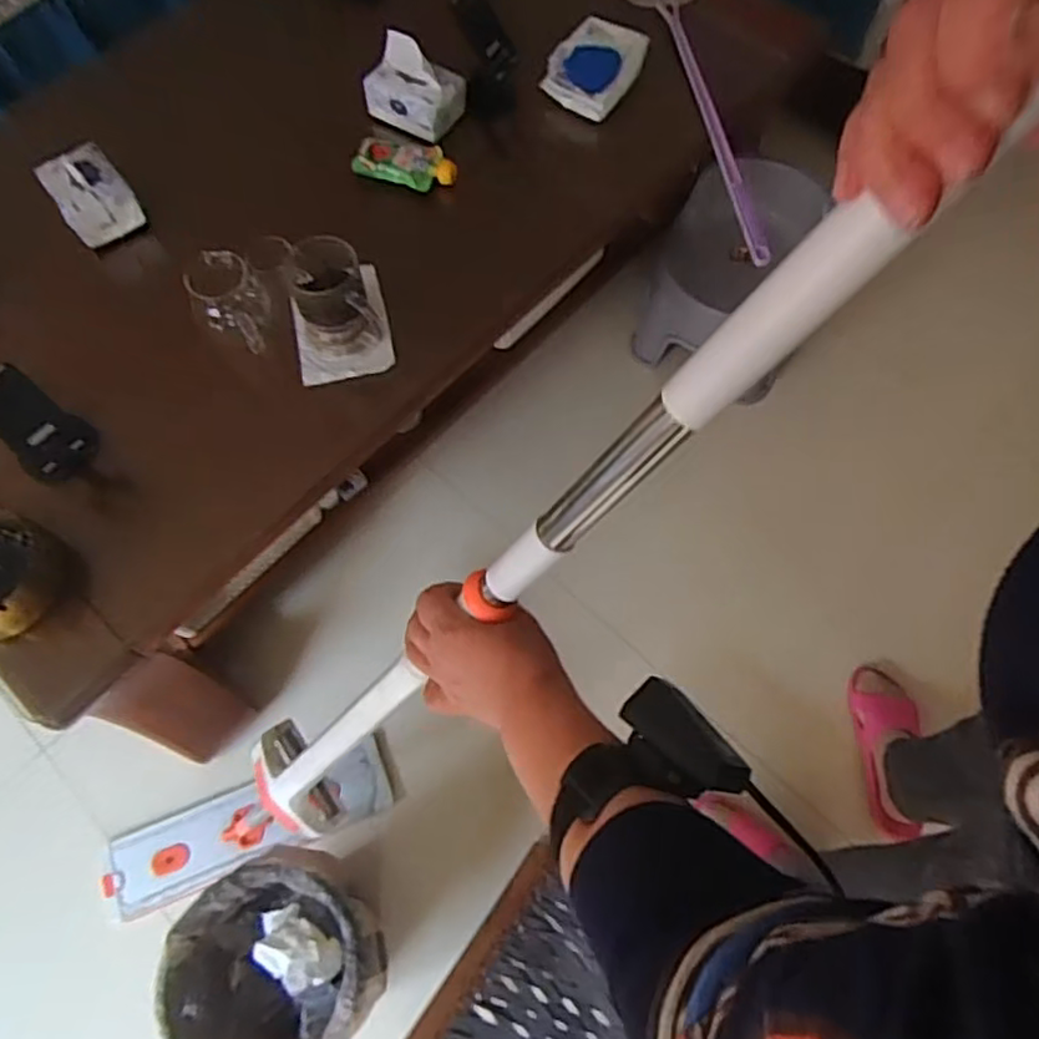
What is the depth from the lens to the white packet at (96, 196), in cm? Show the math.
Opposite edges: (64, 152), (120, 240)
Actual size across the line of sight ~ 14.2 cm
Size in pixels = sqrt((120 - 64)**2 + (240 - 152)**2) = 104 px
Focal length ~ 760 px
Depth = focal length * actual size / size in pixels = 760 * 14.2 / 104 = 103.8 cm
